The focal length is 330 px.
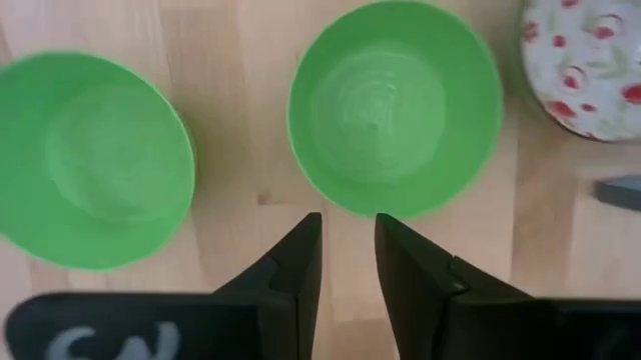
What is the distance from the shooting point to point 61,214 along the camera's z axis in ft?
0.674

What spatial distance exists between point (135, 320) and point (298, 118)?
0.541 ft

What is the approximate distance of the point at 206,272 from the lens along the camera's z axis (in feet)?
0.783

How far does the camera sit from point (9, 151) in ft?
0.612

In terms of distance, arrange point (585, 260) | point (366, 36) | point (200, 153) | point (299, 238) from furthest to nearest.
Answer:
point (585, 260)
point (200, 153)
point (366, 36)
point (299, 238)

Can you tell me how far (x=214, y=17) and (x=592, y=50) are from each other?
0.248 meters

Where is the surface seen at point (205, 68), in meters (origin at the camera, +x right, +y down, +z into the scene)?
(-0.074, -0.073, 0.209)

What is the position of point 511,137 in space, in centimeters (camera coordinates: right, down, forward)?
(13.8, -3.1, 23.2)

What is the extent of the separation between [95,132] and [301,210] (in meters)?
0.146

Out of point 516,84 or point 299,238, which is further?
point 516,84

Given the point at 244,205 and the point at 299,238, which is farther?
the point at 244,205

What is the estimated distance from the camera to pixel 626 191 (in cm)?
22.3

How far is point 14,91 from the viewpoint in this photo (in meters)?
0.174

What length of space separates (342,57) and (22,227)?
215 millimetres

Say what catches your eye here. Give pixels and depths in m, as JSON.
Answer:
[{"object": "green bowl", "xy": [395, 105], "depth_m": 0.222}]

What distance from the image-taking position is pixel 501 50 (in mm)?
220

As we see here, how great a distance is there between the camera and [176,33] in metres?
0.204

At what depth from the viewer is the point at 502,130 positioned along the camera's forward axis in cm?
23.1
